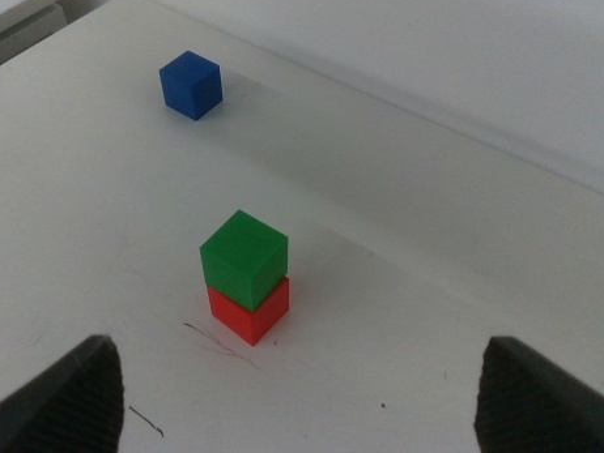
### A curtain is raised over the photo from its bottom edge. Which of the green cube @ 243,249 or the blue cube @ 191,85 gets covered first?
the green cube

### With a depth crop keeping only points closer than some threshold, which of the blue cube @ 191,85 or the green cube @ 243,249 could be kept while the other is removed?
the green cube

